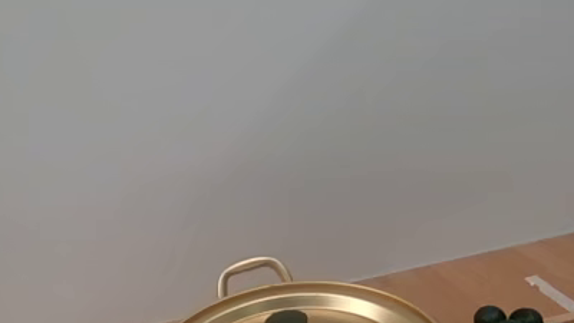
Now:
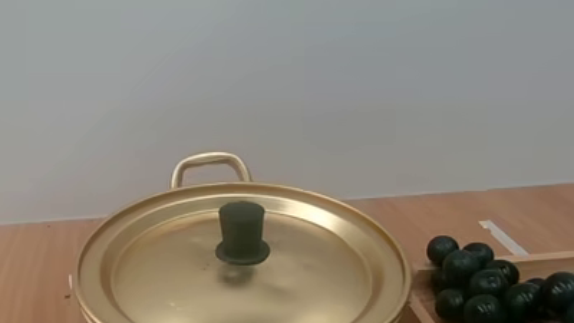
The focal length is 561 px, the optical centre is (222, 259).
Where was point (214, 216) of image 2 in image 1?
[262, 321]
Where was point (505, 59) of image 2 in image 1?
[520, 120]
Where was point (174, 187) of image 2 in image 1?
[220, 296]
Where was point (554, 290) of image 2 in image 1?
out of view
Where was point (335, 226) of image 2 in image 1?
[377, 315]
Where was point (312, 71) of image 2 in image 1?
[335, 162]
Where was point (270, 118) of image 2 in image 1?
[302, 211]
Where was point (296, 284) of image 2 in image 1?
out of view
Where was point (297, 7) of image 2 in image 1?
[312, 110]
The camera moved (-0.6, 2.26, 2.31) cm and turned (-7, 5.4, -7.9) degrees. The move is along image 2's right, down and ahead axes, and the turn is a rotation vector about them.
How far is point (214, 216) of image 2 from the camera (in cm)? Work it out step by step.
Same point in image 1: (262, 321)
Lens distortion: small
With the camera's turn undone = (262, 321) rotated by (7, -5.4, 7.9) degrees = (205, 254)
Shift in y = 254 − 216 = 38 px
Pixels from centre = 254 − 259 = -5 px
Depth = (focal length × move down − pixels from centre × move ahead) ÷ shift = (561 × 2.26 − (-5) × 2.31) ÷ 38 = (1267.86 − (-11.55)) ÷ 38 = 1279.41 ÷ 38 = 33.7 cm
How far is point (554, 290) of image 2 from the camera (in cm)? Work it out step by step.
Same point in image 1: out of view, so can't triangulate
Estimated depth ≈ 28.2 cm
